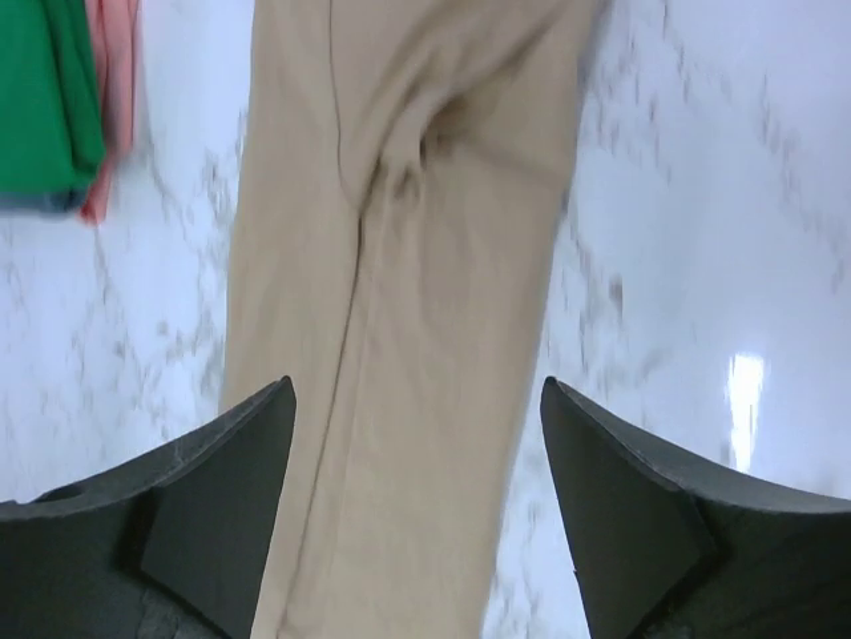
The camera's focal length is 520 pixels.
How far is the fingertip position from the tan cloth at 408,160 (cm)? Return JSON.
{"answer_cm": 20.2}
